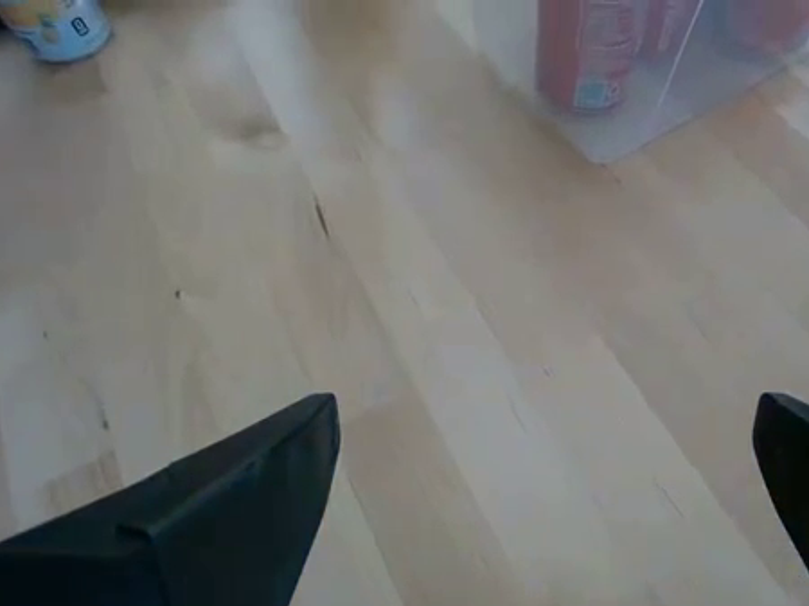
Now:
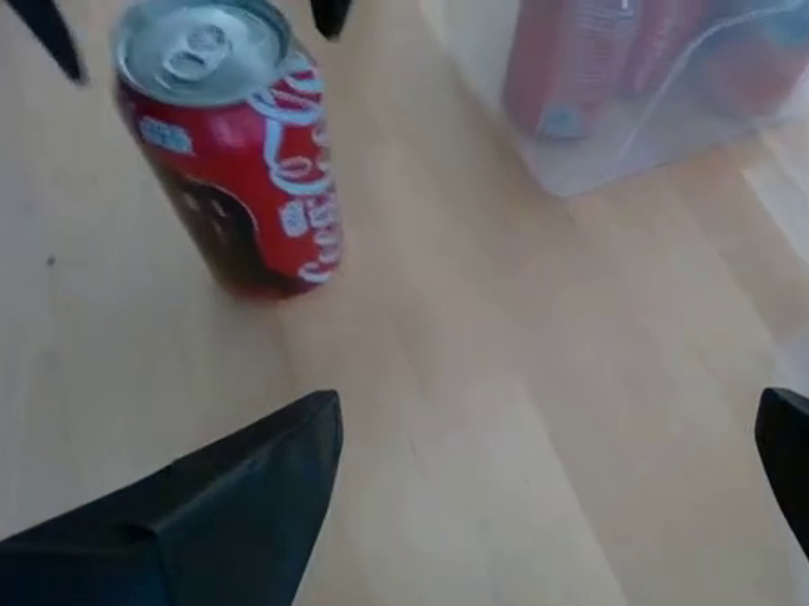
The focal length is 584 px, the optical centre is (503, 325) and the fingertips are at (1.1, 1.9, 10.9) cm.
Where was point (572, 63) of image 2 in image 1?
[596, 36]
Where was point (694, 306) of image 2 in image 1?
[753, 243]
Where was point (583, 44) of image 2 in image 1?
[603, 15]
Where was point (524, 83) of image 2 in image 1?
[553, 66]
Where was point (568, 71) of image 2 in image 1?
[594, 43]
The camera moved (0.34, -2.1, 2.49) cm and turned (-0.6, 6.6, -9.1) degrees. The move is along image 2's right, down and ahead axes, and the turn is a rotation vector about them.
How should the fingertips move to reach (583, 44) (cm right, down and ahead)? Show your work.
Match in image 1: (603, 15)
Lens distortion: small, but the point shifts too little to triangulate reliably
Estimated depth ≈ 28.2 cm
Right of the camera = (x - centre x) · depth / focal length = (583 - 503) · 28.2 / 584 = 3.9 cm
Down from the camera = (y - centre y) · depth / focal length = (44 - 325) · 28.2 / 584 = -13.6 cm
Offset = (right, down, depth) - fingertips = (3.9, -13.6, 28.2) - (1.1, 1.9, 10.9) = (2.8, -15.5, 17.3) cm
Is that point where the fingertips would close? no
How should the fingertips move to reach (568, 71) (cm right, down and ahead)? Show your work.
Match in image 1: (594, 43)
Lens distortion: small
With the camera's turn undone = (594, 43) rotated by (0.6, -6.6, 9.1) degrees = (570, 52)
Disparity in y = 52 - 71 = -19 px
Pixels from centre = 52 - 325 = -273 px
Depth = (focal length · move down - pixels from centre · move ahead) / disparity = (584 · (-2.1) - (-273) · 2.49) / (-19) = (-1226.4 - (-679.77)) / (-19) = -546.63 / (-19) = 28.8 cm
Right of the camera = (x - centre x) · depth / focal length = (568 - 503) · 28.8 / 584 = 3.2 cm
Down from the camera = (y - centre y) · depth / focal length = (71 - 325) · 28.8 / 584 = -12.5 cm
Offset = (right, down, depth) - fingertips = (3.2, -12.5, 28.8) - (1.1, 1.9, 10.9) = (2.1, -14.4, 17.9) cm
Is that point where the fingertips would close? no
